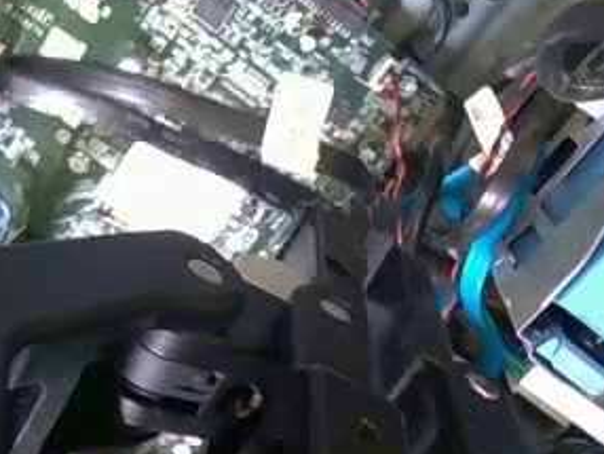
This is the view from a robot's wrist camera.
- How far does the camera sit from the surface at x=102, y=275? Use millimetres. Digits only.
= 98
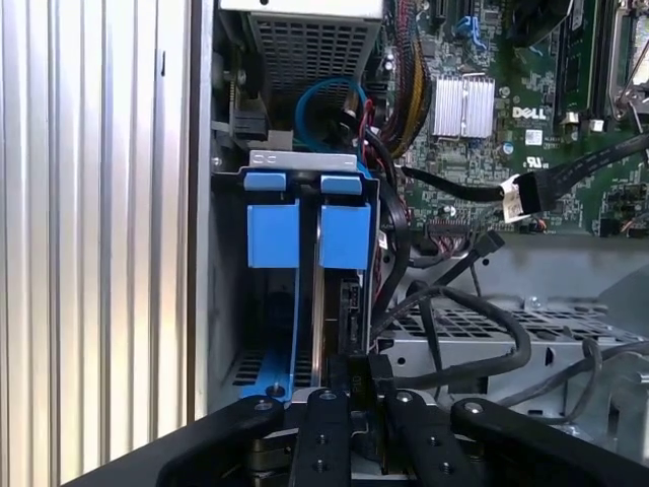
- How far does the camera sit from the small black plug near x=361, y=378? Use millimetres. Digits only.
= 153
